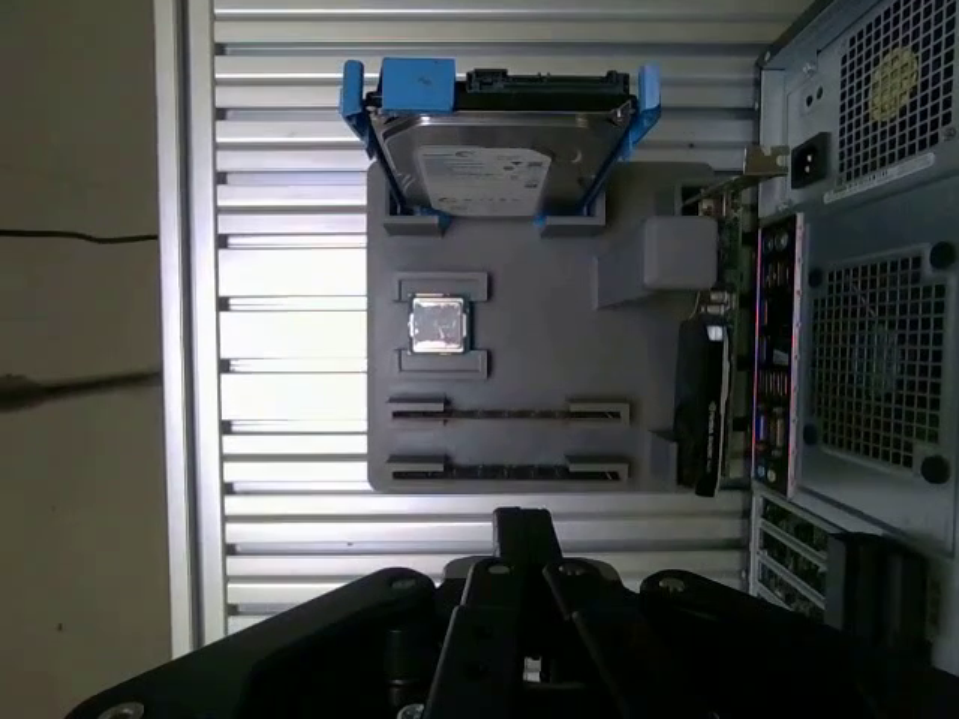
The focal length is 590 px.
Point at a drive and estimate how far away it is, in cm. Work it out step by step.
Position in the image: (495, 150)
Edge pixels: (359, 135), (636, 144)
Size in pixels = √((636 - 359)² + (144 - 135)²) = 277 px
Real size ≈ 11.2 cm
Depth = focal length · real size / size in pixels = 590 · 11.2 / 277 = 23.9 cm
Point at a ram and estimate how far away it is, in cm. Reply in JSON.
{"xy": [510, 472], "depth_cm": 36.8}
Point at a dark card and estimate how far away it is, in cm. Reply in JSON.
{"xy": [700, 406], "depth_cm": 30.5}
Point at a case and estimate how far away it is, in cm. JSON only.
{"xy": [869, 376], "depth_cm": 26.4}
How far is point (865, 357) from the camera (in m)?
0.265
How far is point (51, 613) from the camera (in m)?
1.196
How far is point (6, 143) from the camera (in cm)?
114.8
